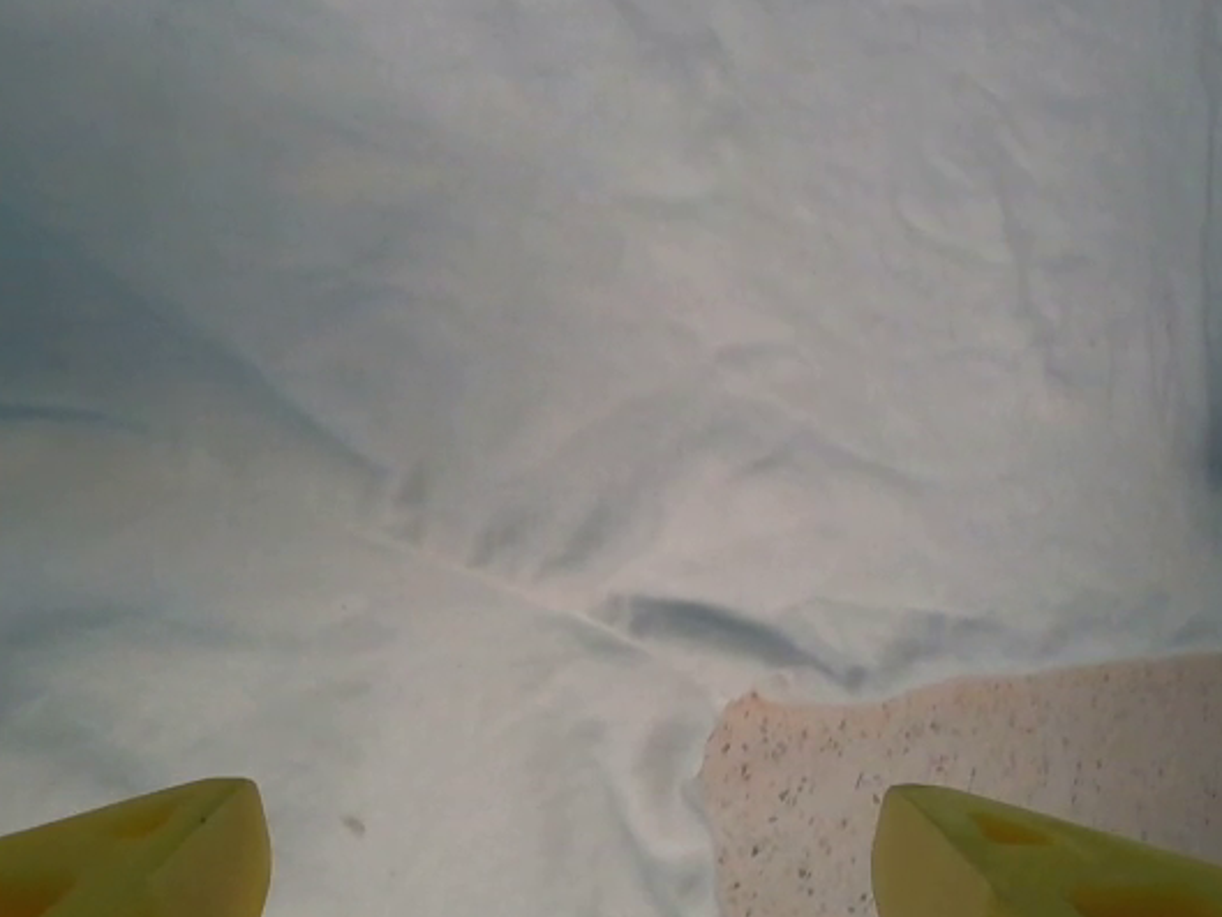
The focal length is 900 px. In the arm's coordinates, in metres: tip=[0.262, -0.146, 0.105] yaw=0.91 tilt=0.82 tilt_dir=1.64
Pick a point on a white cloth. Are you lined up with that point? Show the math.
White cloth: at (389, 373)
Going straight down, the gripper lands at: (263, 697)
Gap right in the picture ≈ 0.024 m
Gap up in the picture ≈ 0.063 m
Picture right, in the arm's axes = (cos(yaw), sin(yaw)) = (cos(0.91), sin(0.91)) = (0.614, 0.790)
Picture up, in the arm's axes = (-sin(yaw), cos(yaw)) = (-0.790, 0.614)
Move = gap right × picture right + gap up × picture up = 0.024 × (0.614, 0.790) + 0.063 × (-0.790, 0.614) = (-0.035, 0.058) m
New position = tip + move = (0.262, -0.146) + (-0.035, 0.058) = (0.227, -0.088) m
Length of the move = √((-0.035)² + 0.058²) = 0.068 m
Lined up (within 0.02 m)? 0.068 ≥ 0.02, so no
